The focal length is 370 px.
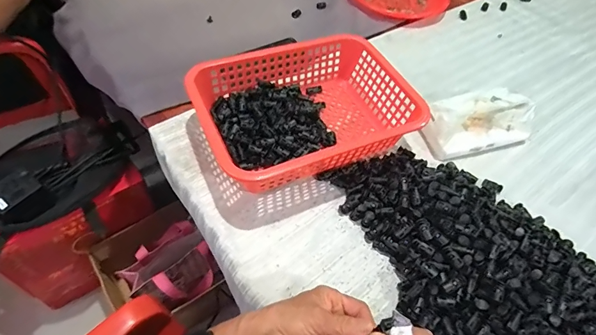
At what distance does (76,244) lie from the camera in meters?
0.738

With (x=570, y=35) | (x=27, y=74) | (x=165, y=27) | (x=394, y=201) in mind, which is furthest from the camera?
(x=570, y=35)

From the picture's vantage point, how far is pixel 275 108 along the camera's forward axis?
549mm

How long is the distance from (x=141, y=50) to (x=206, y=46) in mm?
113

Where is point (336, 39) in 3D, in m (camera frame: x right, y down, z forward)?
(0.061, -0.202, 0.586)

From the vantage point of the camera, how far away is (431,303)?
40.6cm

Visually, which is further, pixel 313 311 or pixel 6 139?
pixel 6 139

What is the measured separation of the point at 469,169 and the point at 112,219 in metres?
0.672

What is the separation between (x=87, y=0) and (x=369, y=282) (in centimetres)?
67.0

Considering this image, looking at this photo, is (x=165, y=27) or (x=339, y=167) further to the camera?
(x=165, y=27)

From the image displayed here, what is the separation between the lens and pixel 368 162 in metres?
0.528

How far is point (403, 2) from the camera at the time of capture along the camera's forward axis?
80.3cm

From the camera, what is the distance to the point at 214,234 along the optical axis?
0.458m

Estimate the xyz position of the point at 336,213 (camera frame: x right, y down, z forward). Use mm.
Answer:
(50, 60, 489)

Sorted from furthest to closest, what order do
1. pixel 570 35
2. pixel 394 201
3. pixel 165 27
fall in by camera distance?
pixel 570 35 → pixel 165 27 → pixel 394 201

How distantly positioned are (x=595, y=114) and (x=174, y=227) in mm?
843

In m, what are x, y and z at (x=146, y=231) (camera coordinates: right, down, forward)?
(-0.336, 0.141, 0.821)

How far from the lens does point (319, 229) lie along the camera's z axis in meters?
0.472

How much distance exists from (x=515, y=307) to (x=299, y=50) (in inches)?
17.17

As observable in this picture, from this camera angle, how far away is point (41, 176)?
2.212ft

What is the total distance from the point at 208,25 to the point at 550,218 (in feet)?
2.112

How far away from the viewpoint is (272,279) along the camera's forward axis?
0.431 metres
